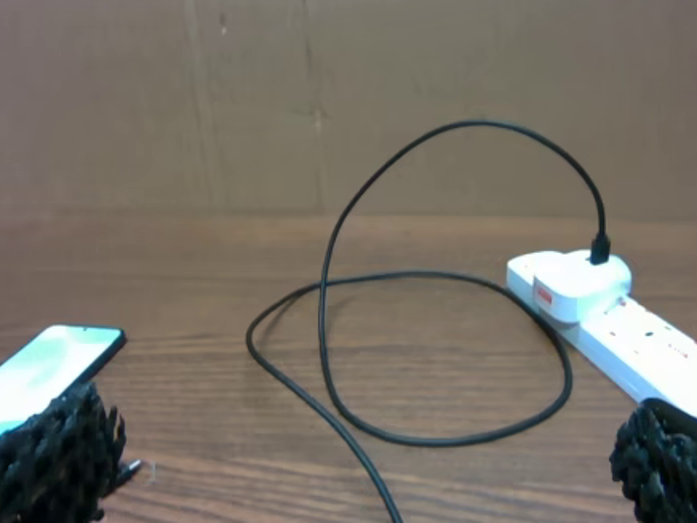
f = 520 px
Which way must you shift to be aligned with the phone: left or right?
left

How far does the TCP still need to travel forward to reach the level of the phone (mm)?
255 mm

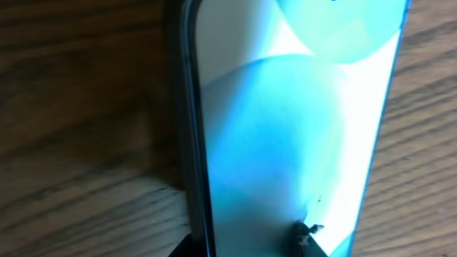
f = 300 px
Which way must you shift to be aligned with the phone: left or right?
right

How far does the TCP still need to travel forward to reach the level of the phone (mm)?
6 mm

